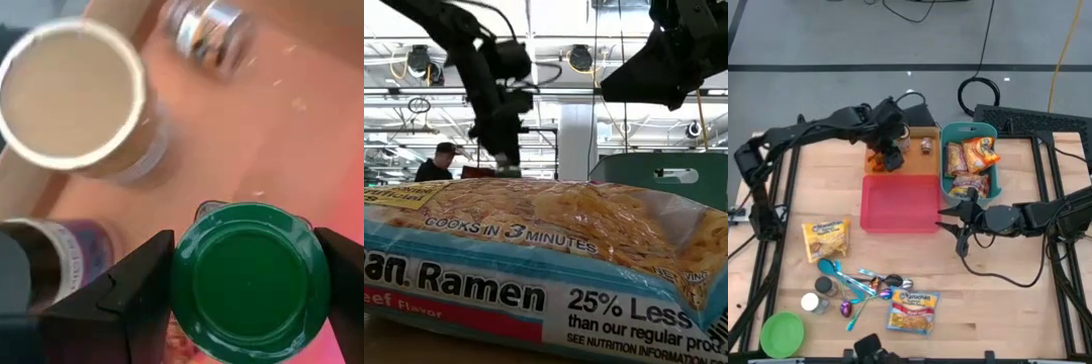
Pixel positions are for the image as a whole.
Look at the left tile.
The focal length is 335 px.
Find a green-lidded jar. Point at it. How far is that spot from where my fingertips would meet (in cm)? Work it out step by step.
Where the fingertips would meet: pixel (241, 240), depth: about 11.0 cm
Green-lidded jar: pixel (250, 280), depth: about 8.4 cm
Forward = object depth - fingertip depth = 8.4 - 11.0 = -2.6 cm
Right of the fingertips: about 0.0 cm
Down from the fingertips: about 0.6 cm
Straight-line distance = sqrt(forward^2 + right^2 + down^2) = sqrt((-2.6)^2 + 0.0^2 + 0.6^2) = 2.7 cm
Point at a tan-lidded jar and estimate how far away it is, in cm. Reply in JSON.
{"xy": [70, 96], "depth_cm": 12.0}
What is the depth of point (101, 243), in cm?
19.0
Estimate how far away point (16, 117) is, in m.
0.119
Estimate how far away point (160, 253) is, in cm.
8.6
